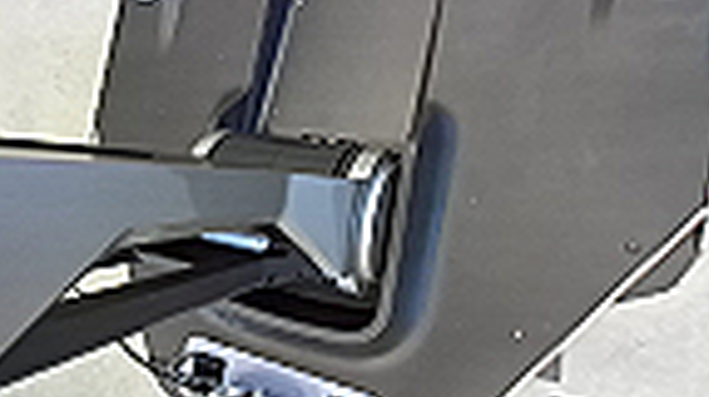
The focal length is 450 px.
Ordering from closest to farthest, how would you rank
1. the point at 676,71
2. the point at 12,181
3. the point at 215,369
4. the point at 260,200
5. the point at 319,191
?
1. the point at 12,181
2. the point at 260,200
3. the point at 319,191
4. the point at 676,71
5. the point at 215,369

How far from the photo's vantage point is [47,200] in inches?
5.25

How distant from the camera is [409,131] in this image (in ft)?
1.457

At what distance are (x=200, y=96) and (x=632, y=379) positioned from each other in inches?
25.86

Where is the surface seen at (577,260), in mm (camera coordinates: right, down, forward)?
(174, 49, 355)

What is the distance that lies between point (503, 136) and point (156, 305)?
0.300 metres

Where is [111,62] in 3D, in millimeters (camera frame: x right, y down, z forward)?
(-309, -174, 561)

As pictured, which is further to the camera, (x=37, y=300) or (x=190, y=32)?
(x=190, y=32)

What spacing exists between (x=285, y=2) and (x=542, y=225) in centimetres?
36.8

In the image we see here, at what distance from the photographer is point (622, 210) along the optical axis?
1.145 feet

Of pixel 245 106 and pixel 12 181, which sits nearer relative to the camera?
pixel 12 181

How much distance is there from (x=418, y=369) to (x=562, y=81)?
0.269 metres

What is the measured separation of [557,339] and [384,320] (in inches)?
5.31

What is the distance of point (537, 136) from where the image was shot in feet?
1.229

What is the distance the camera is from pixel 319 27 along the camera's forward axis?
1.672ft

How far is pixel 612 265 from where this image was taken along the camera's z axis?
13.65 inches

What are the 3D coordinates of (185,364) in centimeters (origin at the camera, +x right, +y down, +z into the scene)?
(-18.2, 18.0, 47.6)

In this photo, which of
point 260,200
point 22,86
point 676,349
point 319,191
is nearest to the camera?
point 260,200

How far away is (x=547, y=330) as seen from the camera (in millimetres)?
355

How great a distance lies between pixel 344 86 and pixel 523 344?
30.7cm

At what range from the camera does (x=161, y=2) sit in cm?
53.6

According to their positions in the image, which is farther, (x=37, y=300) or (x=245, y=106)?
(x=245, y=106)

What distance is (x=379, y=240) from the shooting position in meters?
0.350
